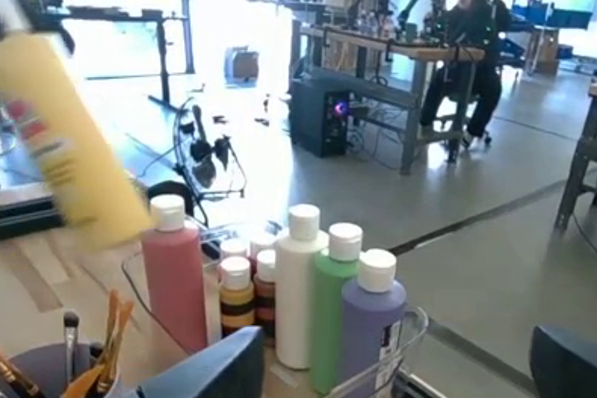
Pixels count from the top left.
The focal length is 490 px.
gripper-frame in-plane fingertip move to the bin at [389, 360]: right: 9 millimetres and down: 144 millimetres
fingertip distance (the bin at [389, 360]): 273 millimetres
